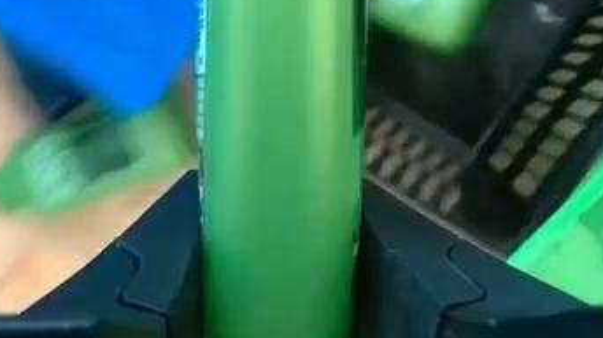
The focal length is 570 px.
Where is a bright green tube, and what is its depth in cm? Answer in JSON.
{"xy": [283, 53], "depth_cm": 8.3}
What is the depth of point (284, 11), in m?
0.083
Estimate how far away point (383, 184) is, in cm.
17.1
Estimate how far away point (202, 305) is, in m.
0.085
